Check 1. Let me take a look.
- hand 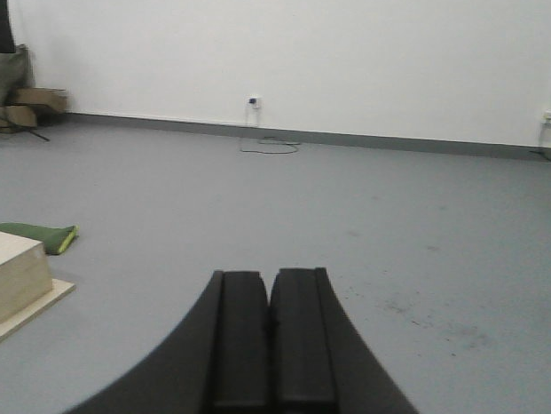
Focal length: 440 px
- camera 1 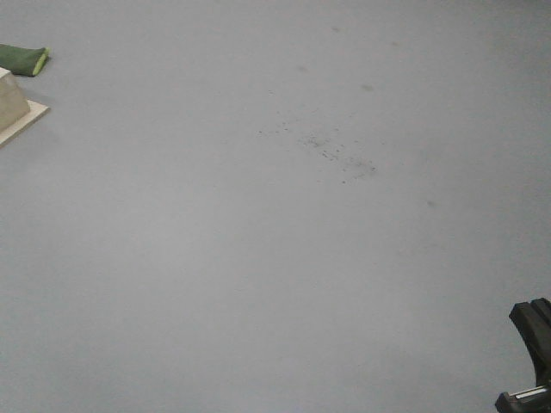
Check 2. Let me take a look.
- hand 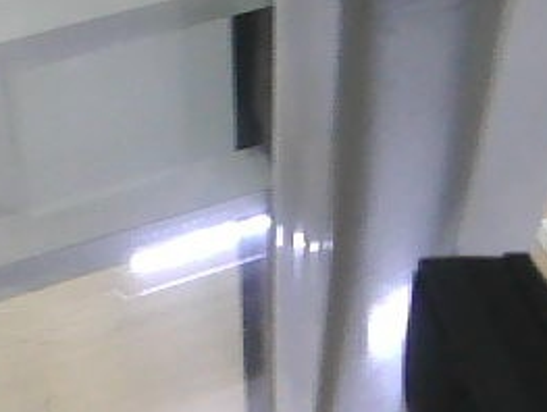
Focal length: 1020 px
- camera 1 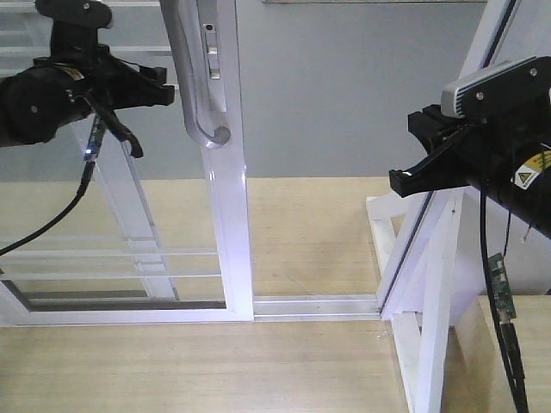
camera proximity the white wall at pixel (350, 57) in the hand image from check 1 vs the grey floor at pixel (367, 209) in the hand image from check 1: grey floor
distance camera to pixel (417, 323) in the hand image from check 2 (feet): 0.4
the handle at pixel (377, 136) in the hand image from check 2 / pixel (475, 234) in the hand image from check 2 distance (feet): 0.2
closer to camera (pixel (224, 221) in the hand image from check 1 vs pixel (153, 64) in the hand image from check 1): pixel (224, 221) in the hand image from check 1
